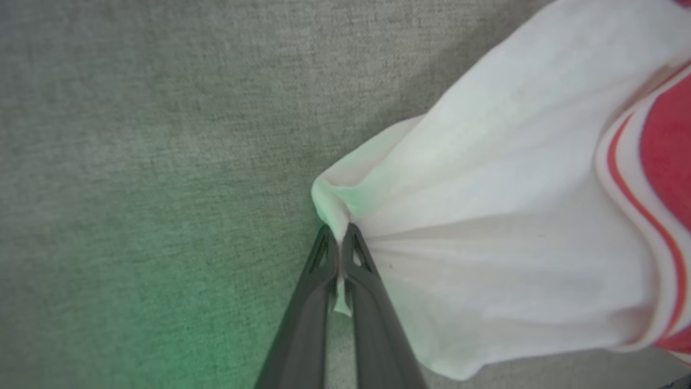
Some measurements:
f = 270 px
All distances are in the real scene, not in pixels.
direct distance the spot at (113, 360)–the spot at (136, 331): 0.014 metres.
the spot at (73, 123)–the spot at (129, 92) distance: 0.018 metres.
estimated 3D distance, the spot at (383, 114) to the spot at (196, 239): 0.069 metres.
the spot at (196, 239) camera range: 0.079 metres.
